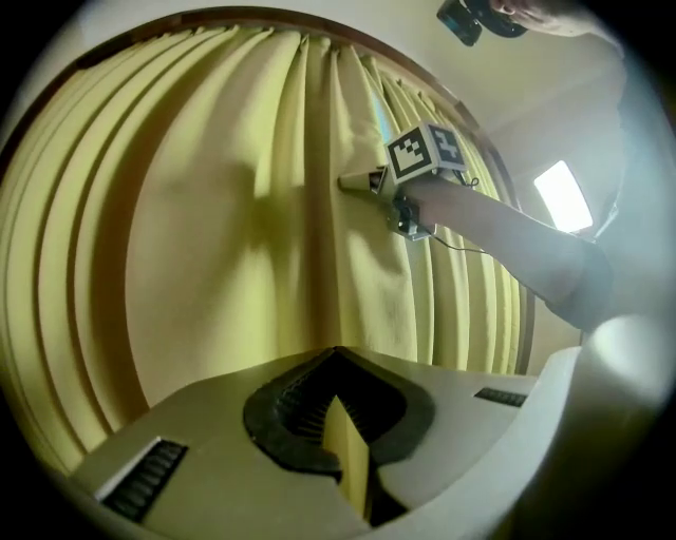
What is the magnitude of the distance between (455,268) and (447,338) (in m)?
0.179

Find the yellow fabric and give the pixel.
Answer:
[349,459]

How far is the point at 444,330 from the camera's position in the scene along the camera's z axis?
1.104 feet

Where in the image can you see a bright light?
[560,195]

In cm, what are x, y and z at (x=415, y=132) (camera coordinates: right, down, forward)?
(9.5, -16.2, 14.6)

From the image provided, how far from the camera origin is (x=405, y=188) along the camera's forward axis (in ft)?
0.670

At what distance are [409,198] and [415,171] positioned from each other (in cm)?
5.5

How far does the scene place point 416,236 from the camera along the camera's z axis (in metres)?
0.245

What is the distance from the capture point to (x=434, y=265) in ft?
1.182

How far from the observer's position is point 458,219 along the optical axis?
16.9 cm

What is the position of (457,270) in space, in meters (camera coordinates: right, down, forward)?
(0.321, 0.011, 0.361)

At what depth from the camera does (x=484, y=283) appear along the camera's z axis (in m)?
0.435

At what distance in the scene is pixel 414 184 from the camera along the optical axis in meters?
0.192

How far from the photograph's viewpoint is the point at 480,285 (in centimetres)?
43.8
